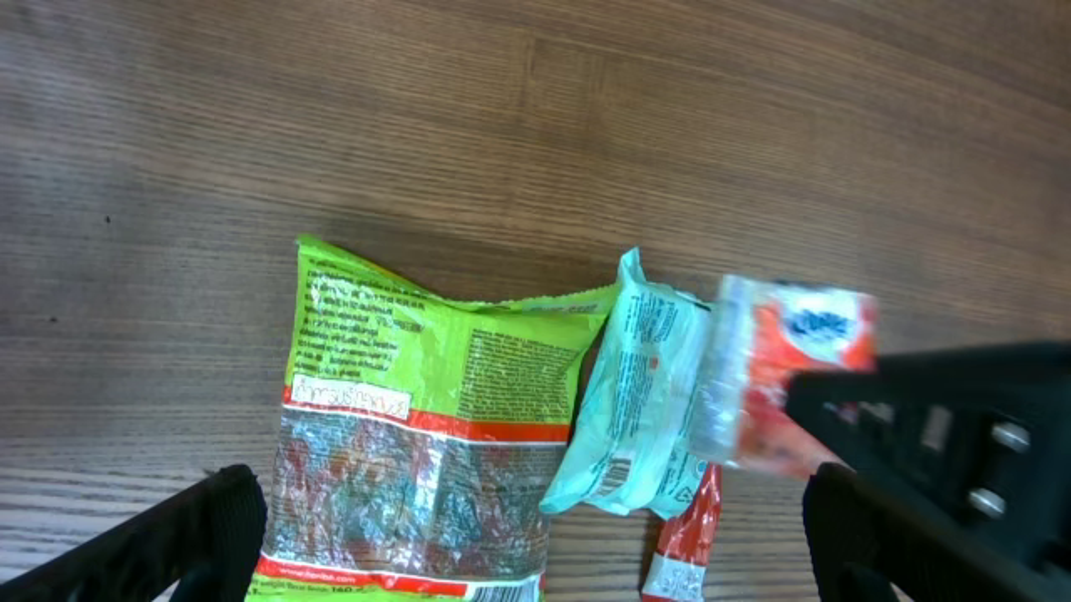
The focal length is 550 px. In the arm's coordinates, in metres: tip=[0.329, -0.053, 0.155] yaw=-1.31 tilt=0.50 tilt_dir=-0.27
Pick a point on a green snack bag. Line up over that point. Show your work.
Green snack bag: at (429, 392)
Going straight down, the gripper lands at: (447, 370)
Offset right in the picture ≈ -0.008 m
Offset up in the picture ≈ -0.009 m
Picture right, in the arm's axes = (cos(yaw), sin(yaw)) = (cos(-1.31), sin(-1.31)) = (0.258, -0.966)
Picture up, in the arm's axes = (-sin(yaw), cos(yaw)) = (0.966, 0.258)
Move = offset right × picture right + offset up × picture up = -0.008 × (0.258, -0.966) + (-0.009) × (0.966, 0.258) = (-0.011, 0.005) m
Target = tip + move = (0.329, -0.053) + (-0.011, 0.005) = (0.318, -0.048) m
Length of the move = √((-0.011)² + 0.005²) = 0.012 m
Lined up to begin with (within 0.02 m)? 0.012 < 0.02, so yes
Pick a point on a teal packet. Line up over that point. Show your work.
Teal packet: at (630, 469)
Going straight down, the gripper lands at: (447, 370)
Offset right in the picture ≈ 0.082 m
Offset up in the picture ≈ -0.047 m
Picture right, in the arm's axes = (cos(yaw), sin(yaw)) = (cos(-1.31), sin(-1.31)) = (0.258, -0.966)
Picture up, in the arm's axes = (-sin(yaw), cos(yaw)) = (0.966, 0.258)
Move = offset right × picture right + offset up × picture up = 0.082 × (0.258, -0.966) + (-0.047) × (0.966, 0.258) = (-0.024, -0.091) m
Target = tip + move = (0.329, -0.053) + (-0.024, -0.091) = (0.305, -0.144) m
Length of the move = √((-0.024)² + (-0.091)²) = 0.094 m
Lined up to begin with (within 0.02 m)? 0.094 ≥ 0.02, so no
